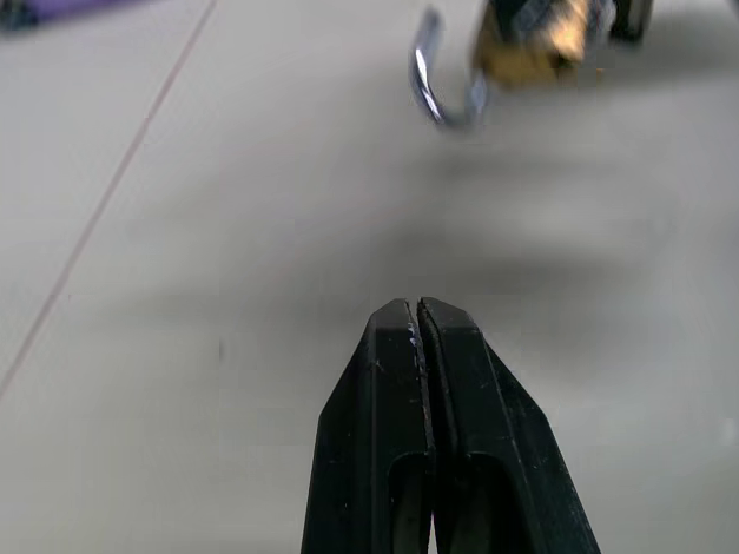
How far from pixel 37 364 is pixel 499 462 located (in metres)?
0.215

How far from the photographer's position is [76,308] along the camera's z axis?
213mm

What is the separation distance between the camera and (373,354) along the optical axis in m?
0.072

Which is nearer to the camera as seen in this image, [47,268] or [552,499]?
[552,499]

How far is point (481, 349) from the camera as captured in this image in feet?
0.236

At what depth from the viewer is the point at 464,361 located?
70 millimetres

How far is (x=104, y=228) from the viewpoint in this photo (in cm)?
23.7

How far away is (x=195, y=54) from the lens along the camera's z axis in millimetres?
321

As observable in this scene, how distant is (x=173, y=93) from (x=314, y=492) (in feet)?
0.994

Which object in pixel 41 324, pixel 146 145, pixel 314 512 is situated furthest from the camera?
pixel 146 145

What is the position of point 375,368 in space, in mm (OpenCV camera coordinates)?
(1, 14, 70)

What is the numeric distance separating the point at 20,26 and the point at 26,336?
0.922 ft

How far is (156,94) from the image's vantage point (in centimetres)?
29.8

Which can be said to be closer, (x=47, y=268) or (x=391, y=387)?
(x=391, y=387)

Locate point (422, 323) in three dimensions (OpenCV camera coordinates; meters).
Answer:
(0.009, 0.008, 0.081)

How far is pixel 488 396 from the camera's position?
65 millimetres

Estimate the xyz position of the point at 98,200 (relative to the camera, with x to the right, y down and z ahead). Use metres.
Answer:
(-0.146, -0.041, 0.248)

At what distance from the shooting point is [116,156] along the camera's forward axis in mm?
267

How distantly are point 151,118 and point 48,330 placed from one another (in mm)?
144

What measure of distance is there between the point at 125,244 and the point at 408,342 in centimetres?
20.3

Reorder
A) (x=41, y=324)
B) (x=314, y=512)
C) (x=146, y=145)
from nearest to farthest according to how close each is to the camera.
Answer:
(x=314, y=512) → (x=41, y=324) → (x=146, y=145)

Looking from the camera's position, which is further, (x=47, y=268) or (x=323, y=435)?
(x=47, y=268)

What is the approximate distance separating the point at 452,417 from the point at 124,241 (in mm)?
218
